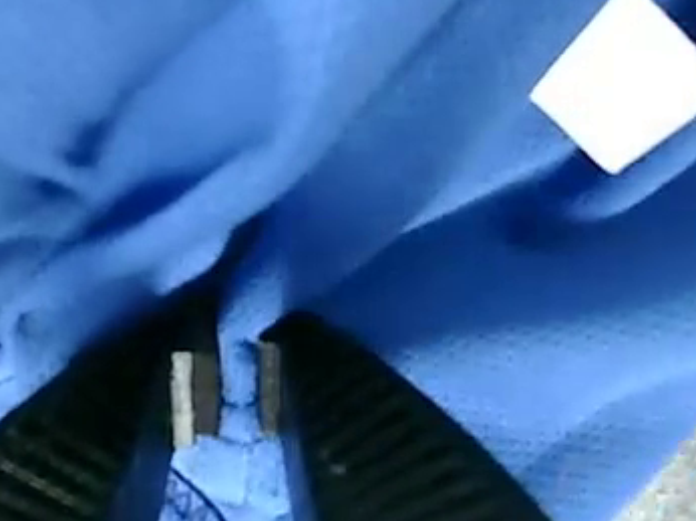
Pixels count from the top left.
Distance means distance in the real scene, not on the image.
Operator: Find the distance between the spot at pixel (258, 292) and the spot at pixel (27, 312).
Robot: About 3.2 centimetres
Operator: Please report the distance between the lens and the spot at pixel (91, 419).
Robot: About 10.2 centimetres
Operator: please estimate depth for the spot at pixel (27, 312)
Robot: About 12.3 centimetres
Operator: How far does the camera sit from the spot at pixel (415, 238)?
Robot: About 13.4 centimetres
Operator: Depth of the spot at pixel (17, 254) from the viewer?
Robot: About 12.0 centimetres
Operator: Which sits closer to the camera, the spot at pixel (258, 292) or the spot at pixel (97, 395), in this frame?
Robot: The spot at pixel (97, 395)
